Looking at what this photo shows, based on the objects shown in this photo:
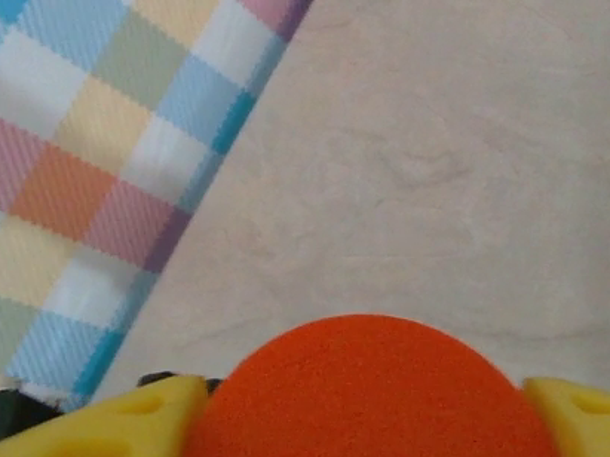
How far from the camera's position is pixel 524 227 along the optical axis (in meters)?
0.393

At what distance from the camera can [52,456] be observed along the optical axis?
0.228 ft

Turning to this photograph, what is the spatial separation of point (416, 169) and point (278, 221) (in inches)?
6.21

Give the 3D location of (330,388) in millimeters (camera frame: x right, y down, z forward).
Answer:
(3, 21, 79)

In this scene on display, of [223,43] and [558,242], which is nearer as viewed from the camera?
[558,242]

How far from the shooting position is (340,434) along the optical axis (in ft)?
0.247

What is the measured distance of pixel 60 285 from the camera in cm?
69.0

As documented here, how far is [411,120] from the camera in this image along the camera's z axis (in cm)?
50.4

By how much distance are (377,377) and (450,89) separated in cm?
44.7

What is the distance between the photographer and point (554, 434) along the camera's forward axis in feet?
0.240

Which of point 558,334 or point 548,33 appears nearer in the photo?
point 558,334

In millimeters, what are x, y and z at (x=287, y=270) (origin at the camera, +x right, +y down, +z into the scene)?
(-16, 38, 538)

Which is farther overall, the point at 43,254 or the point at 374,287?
the point at 43,254

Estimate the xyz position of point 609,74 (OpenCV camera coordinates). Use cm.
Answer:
(21.2, -10.7, 39.2)

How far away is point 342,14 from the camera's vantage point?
641 millimetres

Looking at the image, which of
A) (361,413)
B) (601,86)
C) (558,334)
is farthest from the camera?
(601,86)

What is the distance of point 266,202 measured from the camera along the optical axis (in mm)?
600

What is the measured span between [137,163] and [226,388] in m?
0.658

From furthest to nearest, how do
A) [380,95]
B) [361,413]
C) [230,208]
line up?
1. [230,208]
2. [380,95]
3. [361,413]

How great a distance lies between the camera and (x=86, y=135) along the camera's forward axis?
0.656 metres

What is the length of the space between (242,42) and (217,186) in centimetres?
20.1

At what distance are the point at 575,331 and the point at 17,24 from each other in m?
0.576
